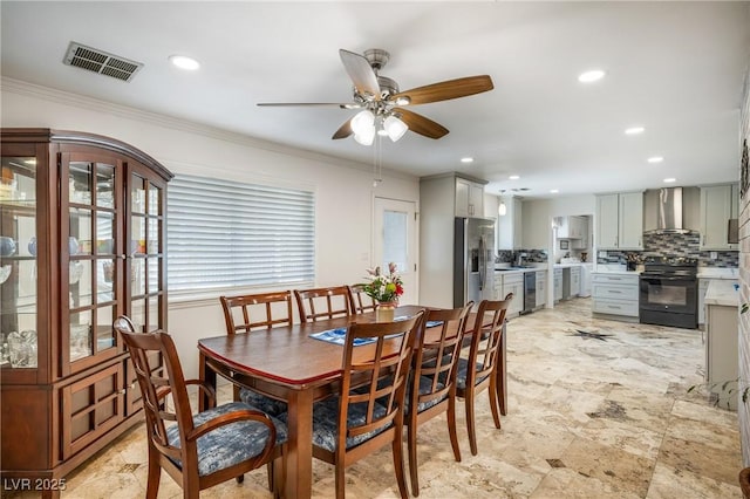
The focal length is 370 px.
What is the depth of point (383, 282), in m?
2.52
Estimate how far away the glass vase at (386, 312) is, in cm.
254.3
